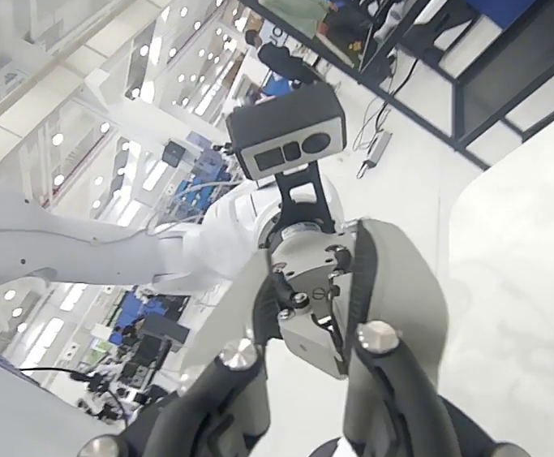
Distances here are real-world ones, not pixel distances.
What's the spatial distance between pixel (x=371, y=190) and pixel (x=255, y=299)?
Roughly 2.28 meters.

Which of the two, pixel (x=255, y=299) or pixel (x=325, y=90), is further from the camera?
Pixel (x=325, y=90).

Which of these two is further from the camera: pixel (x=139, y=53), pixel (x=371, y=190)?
Pixel (x=139, y=53).

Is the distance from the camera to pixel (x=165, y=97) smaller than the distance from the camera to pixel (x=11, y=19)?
No.

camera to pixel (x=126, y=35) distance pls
Roughly 5.16 meters.

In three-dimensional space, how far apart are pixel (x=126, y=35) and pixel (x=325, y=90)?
Roughly 5.82 meters.

